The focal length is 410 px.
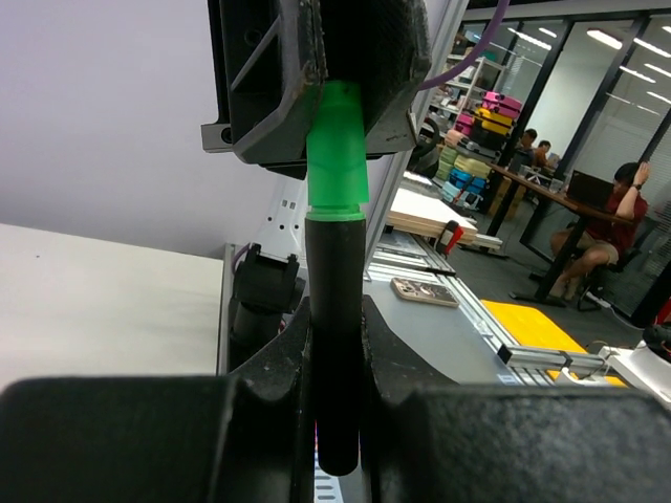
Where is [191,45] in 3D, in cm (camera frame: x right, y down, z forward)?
(-24.7, -34.2, 67.1)

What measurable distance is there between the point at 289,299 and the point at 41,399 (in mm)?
478

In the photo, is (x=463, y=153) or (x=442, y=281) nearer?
(x=442, y=281)

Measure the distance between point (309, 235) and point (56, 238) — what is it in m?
0.737

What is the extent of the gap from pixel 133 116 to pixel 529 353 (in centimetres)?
82.8

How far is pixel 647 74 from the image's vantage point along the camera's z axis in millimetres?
4055

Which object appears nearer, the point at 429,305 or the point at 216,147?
the point at 216,147

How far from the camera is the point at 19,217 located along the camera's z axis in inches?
28.53

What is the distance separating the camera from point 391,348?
9.5 cm

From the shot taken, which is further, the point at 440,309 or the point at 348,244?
the point at 440,309

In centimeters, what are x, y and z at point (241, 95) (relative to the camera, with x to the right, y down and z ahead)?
(-3.1, -4.9, 12.8)

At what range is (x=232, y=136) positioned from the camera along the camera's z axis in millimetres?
132

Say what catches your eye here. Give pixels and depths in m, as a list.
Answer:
- black pen [336,272]: 0.106 m
- green cap [338,147]: 0.095 m

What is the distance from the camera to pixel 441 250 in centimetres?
121.8

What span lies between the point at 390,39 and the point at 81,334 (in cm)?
56.6

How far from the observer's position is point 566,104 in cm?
454.0

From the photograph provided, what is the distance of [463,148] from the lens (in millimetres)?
4844

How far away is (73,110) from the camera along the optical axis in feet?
2.206
